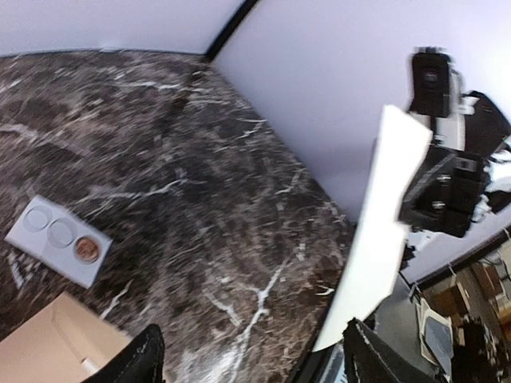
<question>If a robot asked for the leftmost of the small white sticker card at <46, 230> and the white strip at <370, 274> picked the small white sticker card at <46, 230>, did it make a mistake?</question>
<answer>No.</answer>
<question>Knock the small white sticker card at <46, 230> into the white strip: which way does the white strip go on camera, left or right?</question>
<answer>Right.</answer>
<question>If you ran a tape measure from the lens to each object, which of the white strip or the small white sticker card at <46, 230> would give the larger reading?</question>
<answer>The small white sticker card.</answer>
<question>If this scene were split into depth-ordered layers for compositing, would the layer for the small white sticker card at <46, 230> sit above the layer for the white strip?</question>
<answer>No.</answer>
